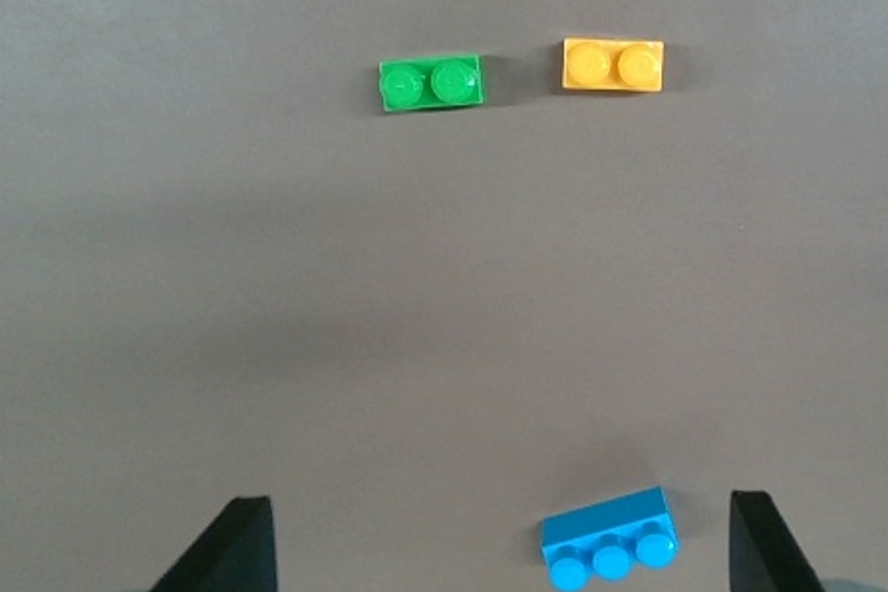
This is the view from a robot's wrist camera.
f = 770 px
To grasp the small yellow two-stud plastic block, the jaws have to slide right.
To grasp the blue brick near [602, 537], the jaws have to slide right.
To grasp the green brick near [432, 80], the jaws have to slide left.
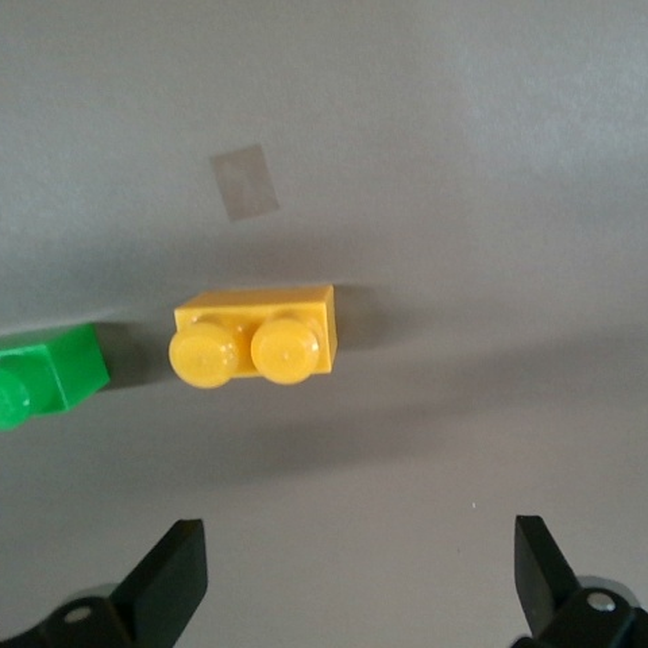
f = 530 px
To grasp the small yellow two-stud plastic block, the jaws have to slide left.
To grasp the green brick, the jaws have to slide left.
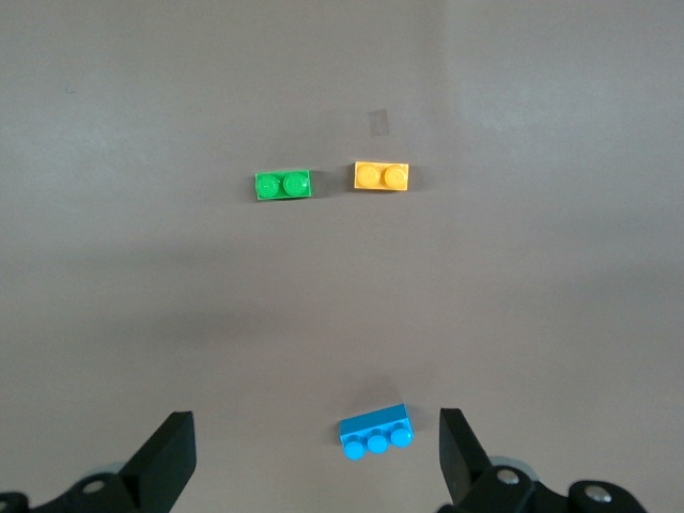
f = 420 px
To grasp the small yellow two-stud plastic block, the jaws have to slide right.
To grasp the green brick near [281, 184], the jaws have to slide left.
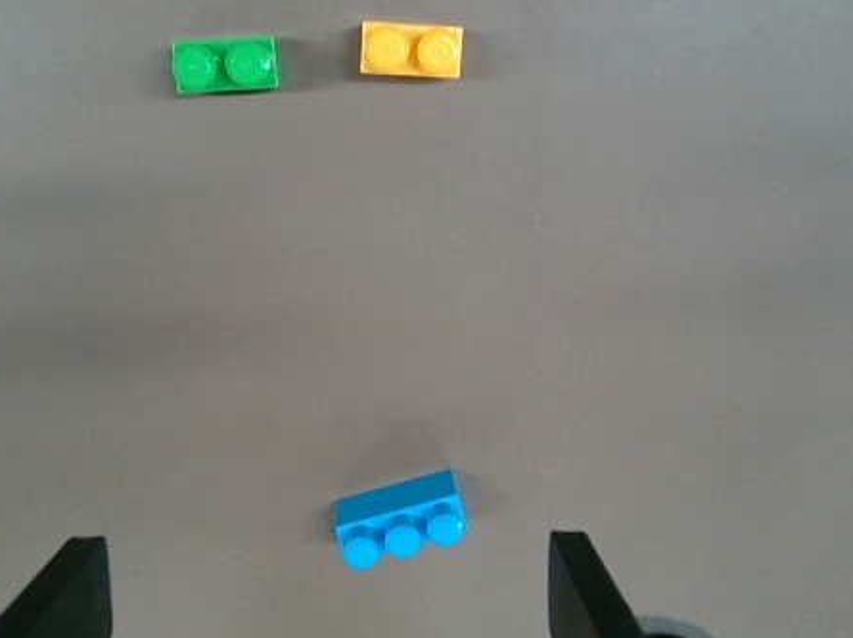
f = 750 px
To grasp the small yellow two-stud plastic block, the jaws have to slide right.
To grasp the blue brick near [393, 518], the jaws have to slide right.
